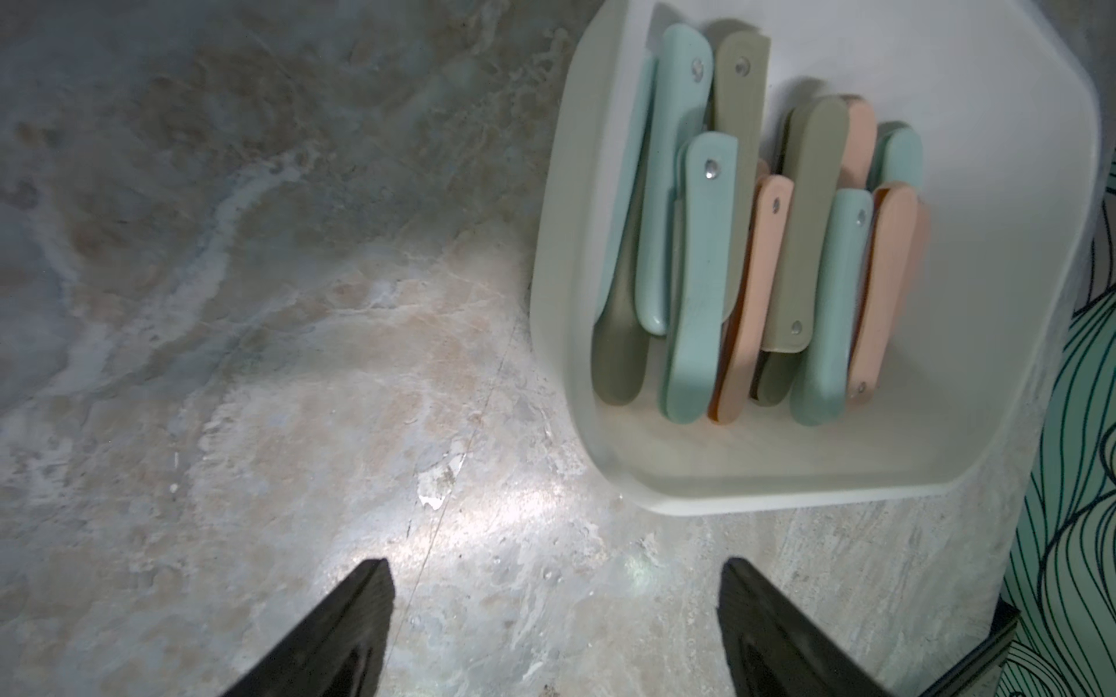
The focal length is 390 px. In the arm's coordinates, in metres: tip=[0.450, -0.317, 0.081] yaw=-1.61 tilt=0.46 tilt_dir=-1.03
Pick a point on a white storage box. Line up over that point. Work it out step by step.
White storage box: at (966, 68)
Where the gripper would land: (484, 451)
Offset right in the image ≈ 0.192 m
Offset up in the image ≈ 0.140 m
Image right, in the arm's axes = (cos(yaw), sin(yaw)) = (cos(-1.61), sin(-1.61)) = (-0.039, -0.999)
Image up, in the arm's axes = (-sin(yaw), cos(yaw)) = (0.999, -0.039)
Move = offset right × image right + offset up × image up = 0.192 × (-0.039, -0.999) + 0.140 × (0.999, -0.039) = (0.132, -0.197) m
Target = tip + move = (0.450, -0.317) + (0.132, -0.197) = (0.582, -0.514) m
Length of the move = √(0.132² + (-0.197)²) = 0.237 m
Lined up to begin with (within 0.02 m)? 0.237 ≥ 0.02, so no
